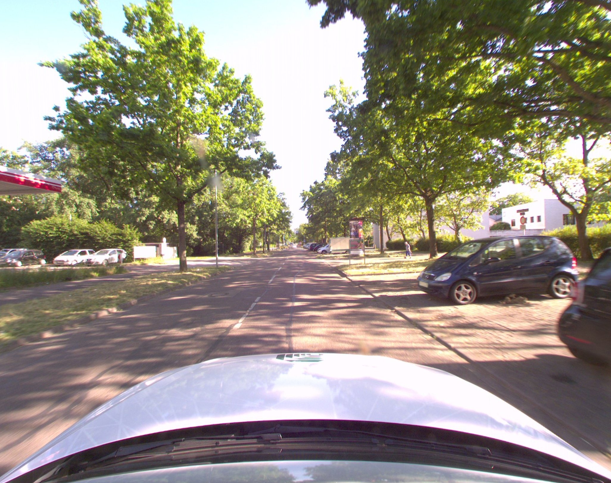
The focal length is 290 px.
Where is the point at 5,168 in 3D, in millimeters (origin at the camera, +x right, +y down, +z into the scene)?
(-14416, -3446, 13377)

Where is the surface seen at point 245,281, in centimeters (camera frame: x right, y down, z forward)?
(-273, 177, 1297)

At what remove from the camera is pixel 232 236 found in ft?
203

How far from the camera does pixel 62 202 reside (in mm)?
39205

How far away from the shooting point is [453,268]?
732cm

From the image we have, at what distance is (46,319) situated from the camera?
6686 mm

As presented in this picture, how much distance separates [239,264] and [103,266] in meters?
11.4

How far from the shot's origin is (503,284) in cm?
717

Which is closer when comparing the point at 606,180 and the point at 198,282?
the point at 198,282

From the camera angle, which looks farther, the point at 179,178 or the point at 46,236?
the point at 46,236

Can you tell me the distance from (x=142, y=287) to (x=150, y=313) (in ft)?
15.1

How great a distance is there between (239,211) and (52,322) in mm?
33957

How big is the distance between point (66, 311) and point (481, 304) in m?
10.5

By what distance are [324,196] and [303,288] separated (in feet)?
127

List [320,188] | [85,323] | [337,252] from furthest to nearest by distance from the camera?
[320,188]
[337,252]
[85,323]

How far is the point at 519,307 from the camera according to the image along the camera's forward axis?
21.5 feet

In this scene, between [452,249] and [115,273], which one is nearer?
[452,249]

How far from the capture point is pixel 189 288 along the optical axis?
39.7 feet

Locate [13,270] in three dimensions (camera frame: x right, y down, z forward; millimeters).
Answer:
(-13107, 1269, 12498)

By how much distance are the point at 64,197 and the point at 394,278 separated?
142 ft

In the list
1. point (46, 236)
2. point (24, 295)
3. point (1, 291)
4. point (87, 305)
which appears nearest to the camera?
point (87, 305)

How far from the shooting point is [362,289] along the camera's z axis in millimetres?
10207

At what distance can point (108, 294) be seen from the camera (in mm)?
9880
